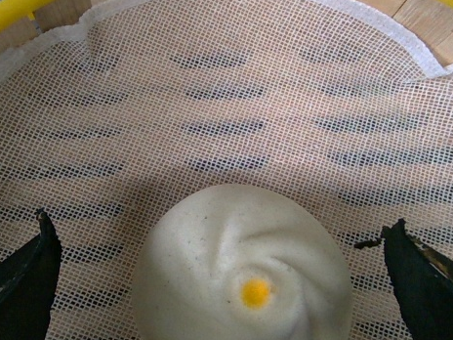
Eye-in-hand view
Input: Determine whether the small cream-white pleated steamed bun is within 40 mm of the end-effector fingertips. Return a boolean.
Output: true
